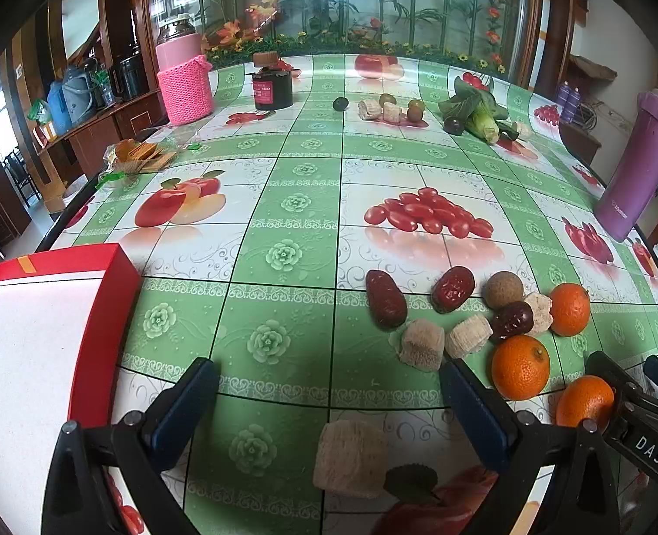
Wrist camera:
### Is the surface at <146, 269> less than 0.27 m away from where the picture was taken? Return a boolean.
true

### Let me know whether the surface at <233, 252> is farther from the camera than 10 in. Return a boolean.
false

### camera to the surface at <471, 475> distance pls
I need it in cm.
7.4

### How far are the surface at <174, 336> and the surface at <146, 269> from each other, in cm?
6.0

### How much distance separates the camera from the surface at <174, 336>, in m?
0.117

